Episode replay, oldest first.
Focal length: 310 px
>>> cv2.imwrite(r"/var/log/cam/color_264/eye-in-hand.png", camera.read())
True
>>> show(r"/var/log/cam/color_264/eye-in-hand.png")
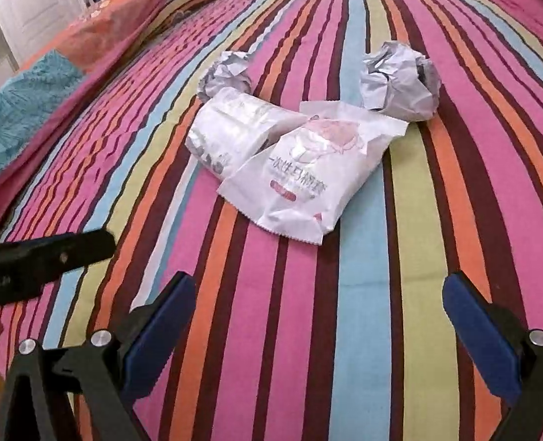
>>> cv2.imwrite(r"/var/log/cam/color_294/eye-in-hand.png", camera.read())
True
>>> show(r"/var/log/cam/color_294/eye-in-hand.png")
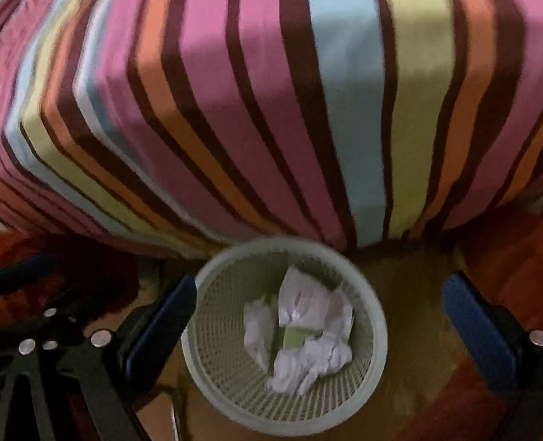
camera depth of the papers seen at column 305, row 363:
39.7 centimeters
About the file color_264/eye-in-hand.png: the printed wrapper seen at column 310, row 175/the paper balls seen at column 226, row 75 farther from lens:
The paper balls
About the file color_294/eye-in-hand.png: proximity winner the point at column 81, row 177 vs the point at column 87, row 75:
The point at column 87, row 75
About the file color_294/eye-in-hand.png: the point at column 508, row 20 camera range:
9.2 centimeters
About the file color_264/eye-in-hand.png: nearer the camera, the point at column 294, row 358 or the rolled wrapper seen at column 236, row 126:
The point at column 294, row 358
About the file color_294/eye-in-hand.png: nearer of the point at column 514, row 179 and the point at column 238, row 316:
The point at column 514, row 179
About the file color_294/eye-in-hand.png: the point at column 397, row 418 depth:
46.3 centimeters
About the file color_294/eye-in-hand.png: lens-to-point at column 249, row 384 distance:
40.4 centimeters
